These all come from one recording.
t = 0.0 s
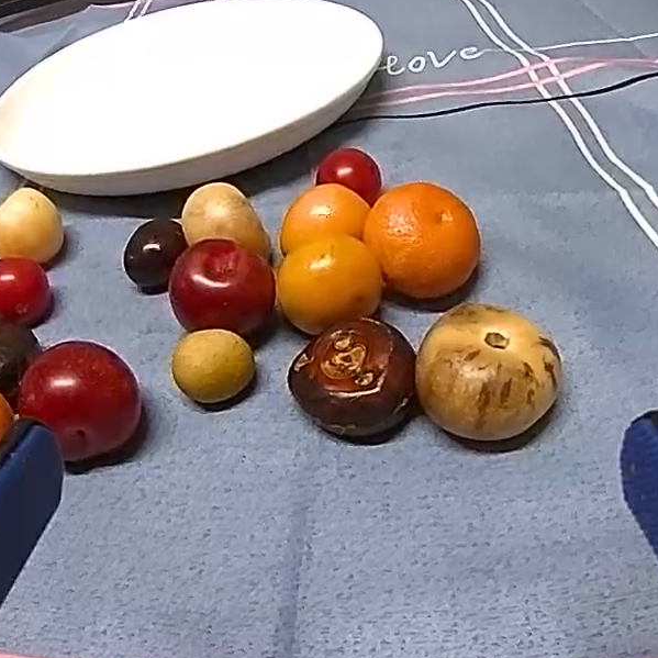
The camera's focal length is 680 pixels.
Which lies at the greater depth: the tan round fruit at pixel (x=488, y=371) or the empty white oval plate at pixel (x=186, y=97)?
the empty white oval plate

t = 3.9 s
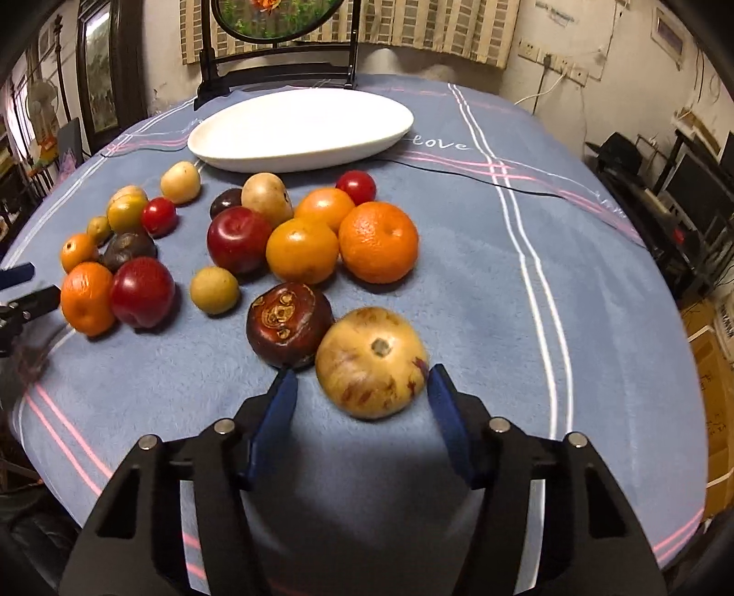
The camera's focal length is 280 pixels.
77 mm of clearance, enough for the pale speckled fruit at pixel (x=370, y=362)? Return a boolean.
true

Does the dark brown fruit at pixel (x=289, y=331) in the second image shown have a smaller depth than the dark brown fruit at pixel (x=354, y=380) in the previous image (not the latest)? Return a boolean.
true

